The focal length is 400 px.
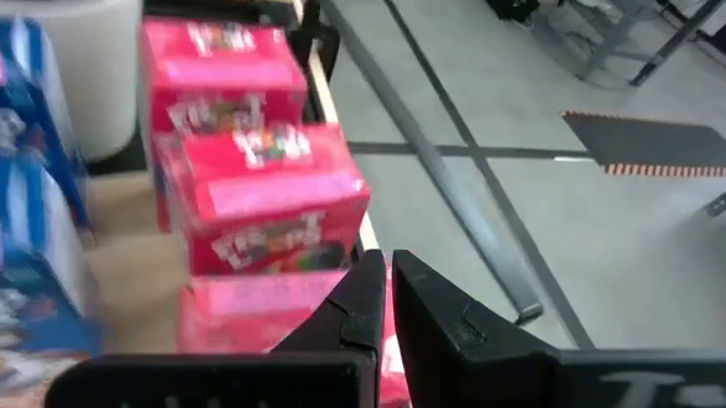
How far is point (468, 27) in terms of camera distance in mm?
2723

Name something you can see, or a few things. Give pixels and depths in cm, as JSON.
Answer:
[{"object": "pink-red box", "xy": [261, 187], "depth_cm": 14.2}]

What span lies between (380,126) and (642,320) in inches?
50.59

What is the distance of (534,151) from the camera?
6.618ft

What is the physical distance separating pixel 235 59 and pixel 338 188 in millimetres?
83

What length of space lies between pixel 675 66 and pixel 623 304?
288.0cm

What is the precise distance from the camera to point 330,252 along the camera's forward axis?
0.618 ft

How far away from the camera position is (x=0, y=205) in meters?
0.108

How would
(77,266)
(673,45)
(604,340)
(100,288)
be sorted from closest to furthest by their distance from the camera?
1. (77,266)
2. (100,288)
3. (604,340)
4. (673,45)

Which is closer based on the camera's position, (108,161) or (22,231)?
(22,231)

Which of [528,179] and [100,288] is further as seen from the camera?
[528,179]

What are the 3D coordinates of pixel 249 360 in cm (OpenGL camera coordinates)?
(-1.0, -1.4, -3.5)

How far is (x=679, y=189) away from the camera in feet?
7.201

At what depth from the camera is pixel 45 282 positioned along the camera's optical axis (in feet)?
0.388

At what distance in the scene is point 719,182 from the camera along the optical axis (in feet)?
7.786

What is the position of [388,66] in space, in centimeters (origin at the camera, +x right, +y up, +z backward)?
(13.7, 73.0, -213.3)

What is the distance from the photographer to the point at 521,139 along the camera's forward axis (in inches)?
80.55

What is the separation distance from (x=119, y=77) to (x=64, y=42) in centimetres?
5.7
